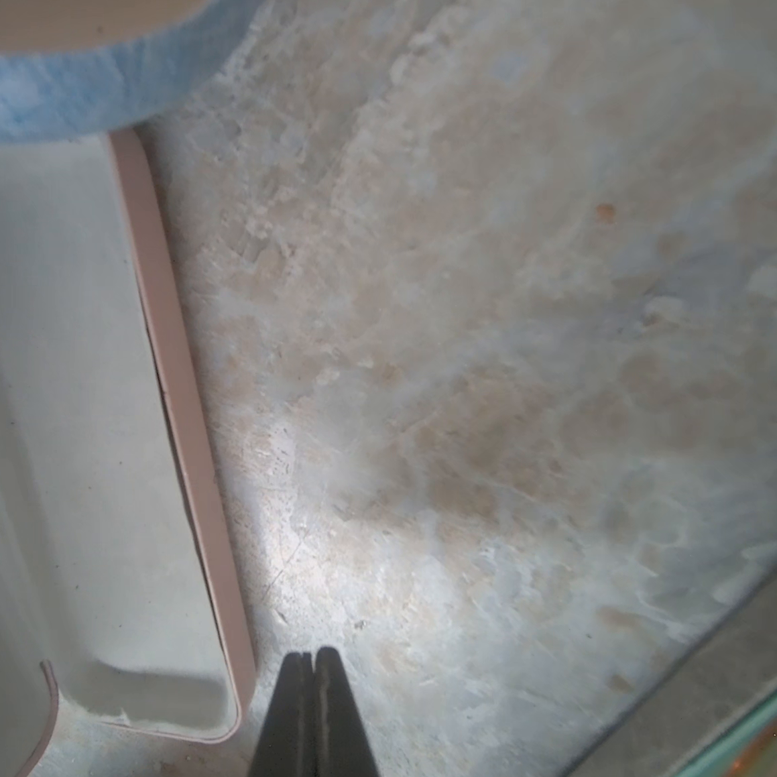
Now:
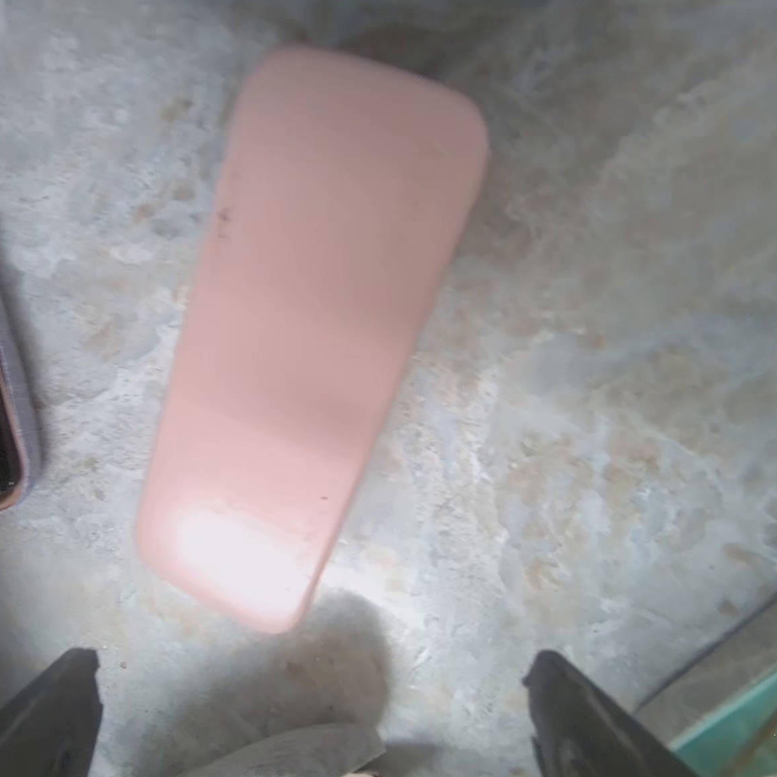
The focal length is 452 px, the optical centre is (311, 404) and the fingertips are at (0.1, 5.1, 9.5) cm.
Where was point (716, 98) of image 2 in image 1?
[462, 30]
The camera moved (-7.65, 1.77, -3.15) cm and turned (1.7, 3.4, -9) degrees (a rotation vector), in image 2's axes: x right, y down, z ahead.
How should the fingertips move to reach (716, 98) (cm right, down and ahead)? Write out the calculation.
Match in image 1: (462, 30)
Lens distortion: small
Without the rotation = (462, 30) rotated by (-1.7, -3.4, 9) degrees = (483, 84)
Parallax in x = 483 - 716 = -233 px
Pixels from centre = 483 - 311 = 172 px
Depth = (focal length * move right - pixels from centre * move ahead) / parallax = (452 * (-7.65) - 172 * (-3.15)) / (-233) = (-3457.8 - (-541.8)) / (-233) = -2916 / (-233) = 12.5 cm
Right of the camera: about 11.3 cm
Down from the camera: about -7.9 cm
Offset = (right, down, depth) - fingertips = (11.3, -7.9, 12.5) - (0.1, 5.1, 9.5) = (11.2, -13.0, 3.0) cm
Would the fingertips close on that exact spot? no
